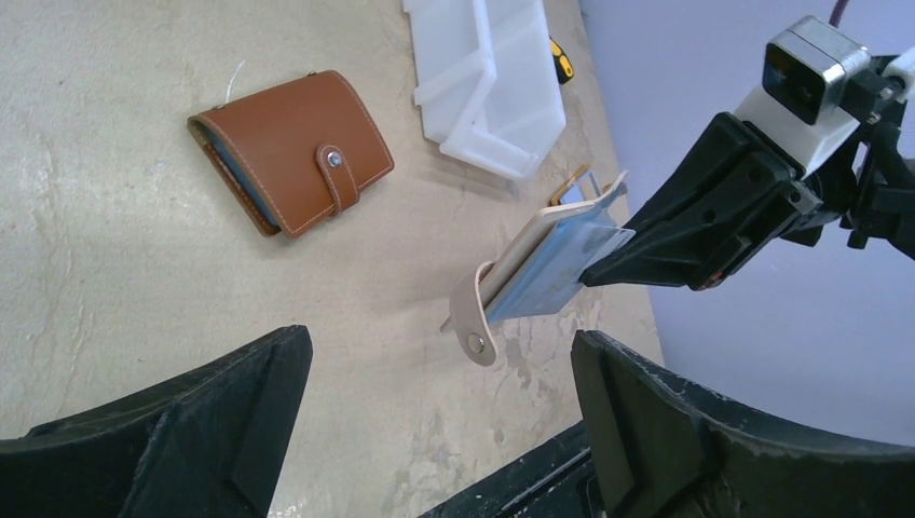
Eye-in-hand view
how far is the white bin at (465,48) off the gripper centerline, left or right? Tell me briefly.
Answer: 1.0 centimetres right to line up with the white bin.
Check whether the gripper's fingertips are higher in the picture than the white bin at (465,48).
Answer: No.
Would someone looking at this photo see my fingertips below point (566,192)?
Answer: Yes.
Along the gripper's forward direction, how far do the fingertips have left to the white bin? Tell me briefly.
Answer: Approx. 27.7 centimetres.
